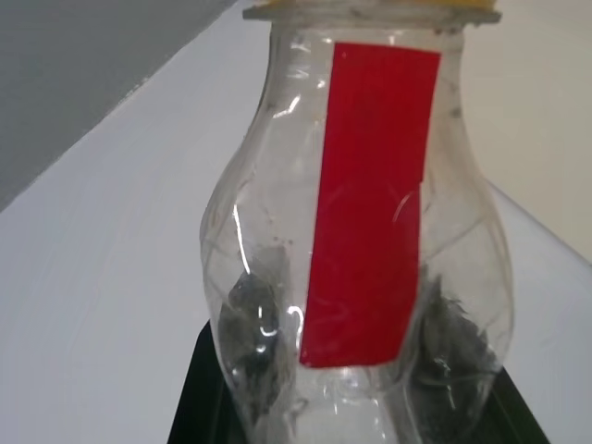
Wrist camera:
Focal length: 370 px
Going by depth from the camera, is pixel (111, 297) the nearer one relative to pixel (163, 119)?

yes

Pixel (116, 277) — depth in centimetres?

43.0 cm

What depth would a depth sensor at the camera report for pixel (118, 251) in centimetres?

43.9 cm

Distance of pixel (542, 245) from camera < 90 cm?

yes

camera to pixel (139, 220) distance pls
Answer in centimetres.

44.4 cm

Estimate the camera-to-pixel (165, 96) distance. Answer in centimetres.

50.4 cm

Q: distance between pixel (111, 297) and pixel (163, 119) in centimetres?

23.8 cm

